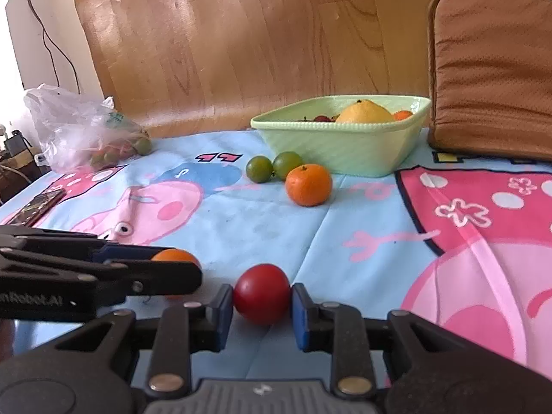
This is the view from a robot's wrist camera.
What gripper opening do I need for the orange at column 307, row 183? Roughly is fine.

4 cm

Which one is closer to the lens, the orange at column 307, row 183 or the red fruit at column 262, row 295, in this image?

the red fruit

